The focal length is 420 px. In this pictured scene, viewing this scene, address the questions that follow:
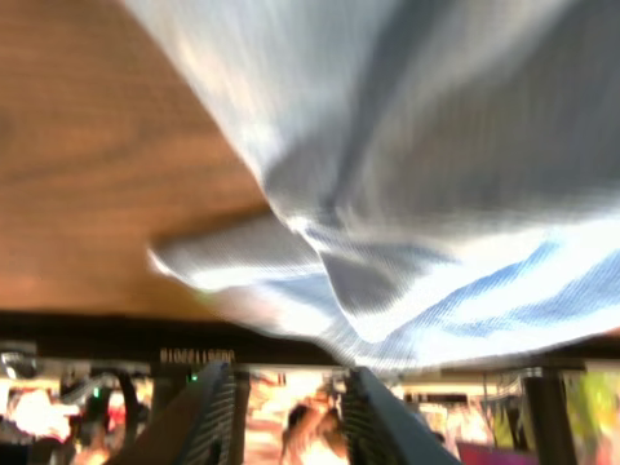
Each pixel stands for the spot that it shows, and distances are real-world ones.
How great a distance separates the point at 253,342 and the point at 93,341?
3.79 inches

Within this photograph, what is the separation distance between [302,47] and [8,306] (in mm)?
261

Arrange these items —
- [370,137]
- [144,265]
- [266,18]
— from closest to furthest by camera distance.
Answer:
[266,18] < [370,137] < [144,265]

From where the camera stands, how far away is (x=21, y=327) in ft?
0.853

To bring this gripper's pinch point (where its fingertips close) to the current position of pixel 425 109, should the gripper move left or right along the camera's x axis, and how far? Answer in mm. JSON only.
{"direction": "right", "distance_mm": 26}

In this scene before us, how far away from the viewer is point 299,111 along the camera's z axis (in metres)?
0.080

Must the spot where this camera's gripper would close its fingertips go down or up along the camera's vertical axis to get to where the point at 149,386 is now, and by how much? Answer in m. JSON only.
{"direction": "down", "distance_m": 0.060}

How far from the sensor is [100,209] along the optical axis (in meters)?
0.117

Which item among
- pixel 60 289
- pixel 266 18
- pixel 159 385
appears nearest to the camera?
pixel 266 18

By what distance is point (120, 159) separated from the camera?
0.304 ft

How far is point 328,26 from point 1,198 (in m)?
0.102

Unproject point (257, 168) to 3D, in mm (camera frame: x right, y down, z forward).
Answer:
(-12, -14, 94)

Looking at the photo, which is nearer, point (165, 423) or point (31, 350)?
point (165, 423)

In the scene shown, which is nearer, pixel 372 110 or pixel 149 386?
pixel 372 110

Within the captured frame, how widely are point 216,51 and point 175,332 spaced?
224mm

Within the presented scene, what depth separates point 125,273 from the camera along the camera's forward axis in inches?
6.86

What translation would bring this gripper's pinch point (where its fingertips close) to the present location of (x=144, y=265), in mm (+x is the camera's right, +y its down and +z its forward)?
(-61, -21, 69)

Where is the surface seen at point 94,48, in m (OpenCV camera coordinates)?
(-0.033, -0.029, 0.063)

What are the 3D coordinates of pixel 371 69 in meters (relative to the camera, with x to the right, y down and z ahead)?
(0.010, -0.027, 0.070)

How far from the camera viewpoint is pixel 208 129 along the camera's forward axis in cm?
8.3

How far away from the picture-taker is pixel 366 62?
6.9 centimetres

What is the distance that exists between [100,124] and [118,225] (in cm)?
5.3

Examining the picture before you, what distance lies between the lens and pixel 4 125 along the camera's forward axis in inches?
3.19

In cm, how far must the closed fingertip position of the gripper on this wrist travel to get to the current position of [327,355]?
17.9

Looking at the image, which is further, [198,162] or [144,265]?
[144,265]

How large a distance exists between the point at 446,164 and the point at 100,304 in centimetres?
21.2

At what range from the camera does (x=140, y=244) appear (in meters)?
0.142
